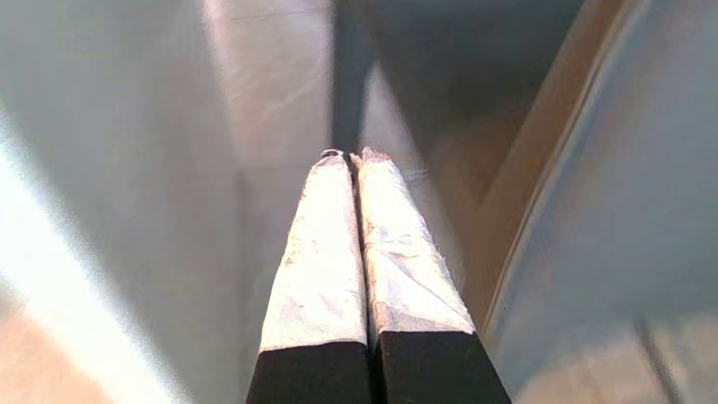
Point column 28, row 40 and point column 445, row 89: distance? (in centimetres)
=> ~24.3 cm
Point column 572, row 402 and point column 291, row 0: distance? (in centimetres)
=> ~135.1 cm
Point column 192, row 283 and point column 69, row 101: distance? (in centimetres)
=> ~29.6 cm
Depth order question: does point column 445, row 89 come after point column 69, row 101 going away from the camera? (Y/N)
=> Y
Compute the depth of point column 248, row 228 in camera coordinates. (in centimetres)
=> ~99.4 cm
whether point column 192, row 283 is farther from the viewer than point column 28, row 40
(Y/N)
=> Y
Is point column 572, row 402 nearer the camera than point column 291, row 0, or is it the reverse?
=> Point column 572, row 402
